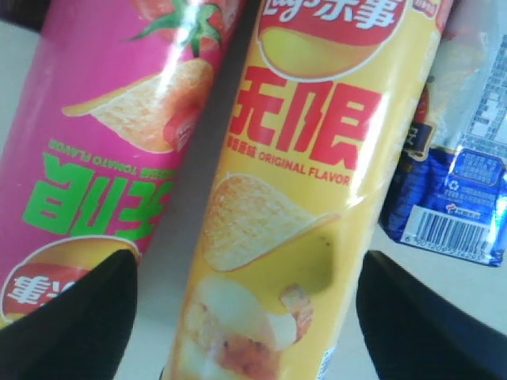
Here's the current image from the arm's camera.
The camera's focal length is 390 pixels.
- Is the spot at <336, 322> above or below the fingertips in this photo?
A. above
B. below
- B
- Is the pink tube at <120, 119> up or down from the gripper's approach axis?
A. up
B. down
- A
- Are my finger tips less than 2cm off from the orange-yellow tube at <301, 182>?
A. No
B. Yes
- A
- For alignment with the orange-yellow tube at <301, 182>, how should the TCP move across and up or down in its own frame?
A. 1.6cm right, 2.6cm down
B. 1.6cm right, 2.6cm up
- B
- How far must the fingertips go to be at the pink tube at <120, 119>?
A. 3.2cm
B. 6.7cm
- B
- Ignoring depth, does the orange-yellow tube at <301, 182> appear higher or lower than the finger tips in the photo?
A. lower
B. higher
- B
